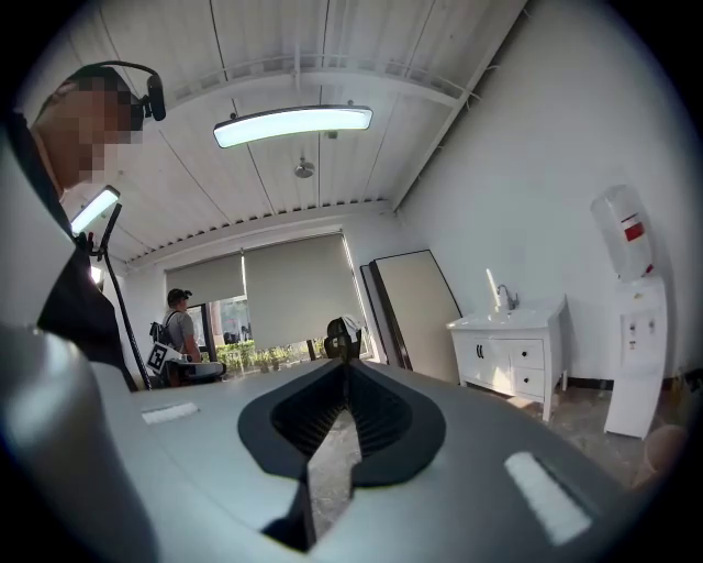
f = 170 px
In this image, the depth of pixel <415, 159> is roughly 1.9 metres.
The 3D distance between pixel <422, 282> and pixel <361, 241> comes to 1.2 metres.
The difference in camera distance, pixel <346, 209> minus pixel <494, 211>, is 1.5 metres.
